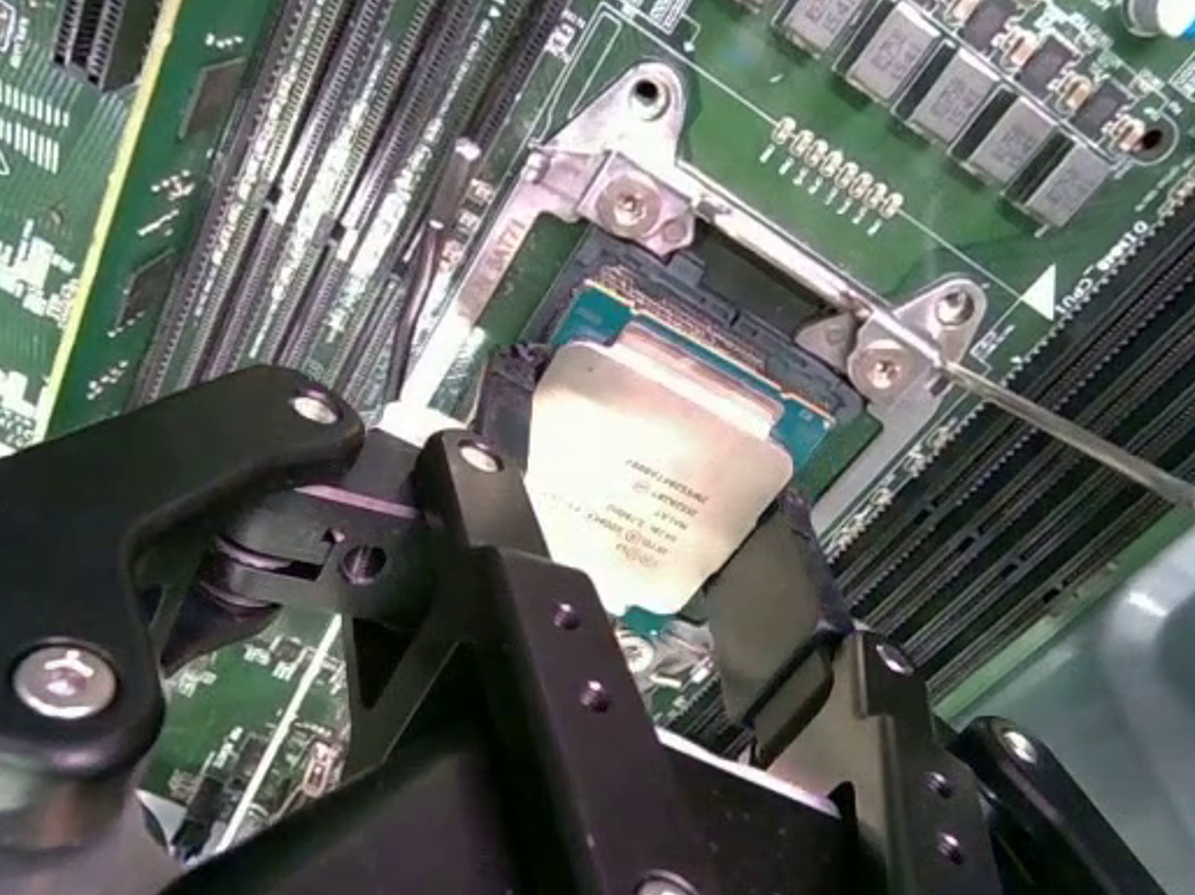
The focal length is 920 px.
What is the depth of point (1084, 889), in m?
0.10
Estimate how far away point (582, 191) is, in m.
0.13
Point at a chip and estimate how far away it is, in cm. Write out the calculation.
Pixel: (147, 284)
Opposite edges: (118, 329), (170, 252)
Span in the image = sqrt((170 - 118)^2 + (329 - 252)^2) = 93 px
Physical span ≈ 1.4 cm
Distance from the camera = focal length * physical span / span in the image = 920 * 1.4 / 93 = 13.8 cm
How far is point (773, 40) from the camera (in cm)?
12.1
